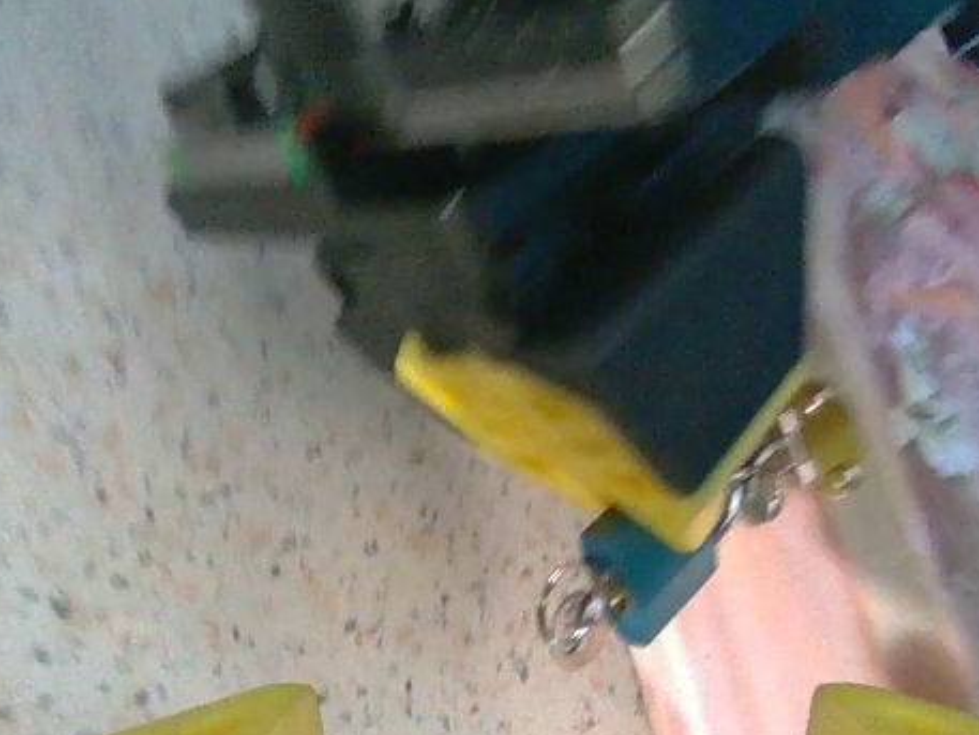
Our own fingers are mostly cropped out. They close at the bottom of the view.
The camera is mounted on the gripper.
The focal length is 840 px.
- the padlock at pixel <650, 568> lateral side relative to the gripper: right
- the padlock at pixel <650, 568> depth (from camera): 147 mm
